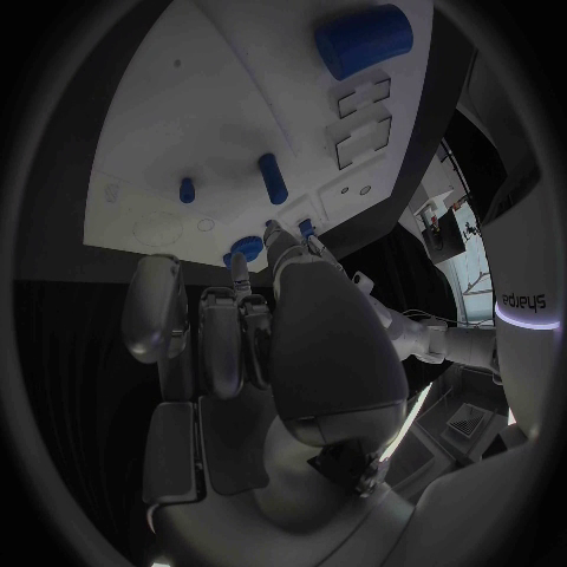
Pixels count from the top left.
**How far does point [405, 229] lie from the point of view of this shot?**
142.1 cm

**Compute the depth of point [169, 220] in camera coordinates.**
15.4 cm

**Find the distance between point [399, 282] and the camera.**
140.9 cm

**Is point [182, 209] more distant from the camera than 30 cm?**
No

